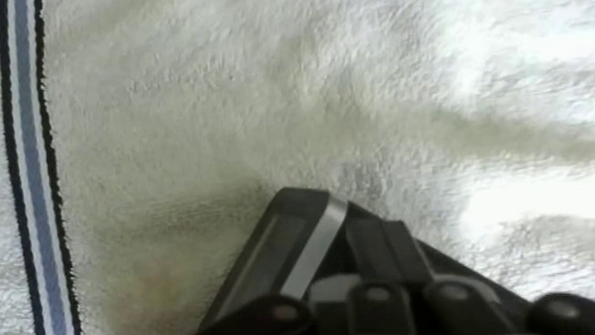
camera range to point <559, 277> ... 24.9 cm
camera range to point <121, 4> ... 25.0 cm
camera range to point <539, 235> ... 25.2 cm
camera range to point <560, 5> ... 26.3 cm
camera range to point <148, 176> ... 24.4 cm
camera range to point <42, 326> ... 23.5 cm
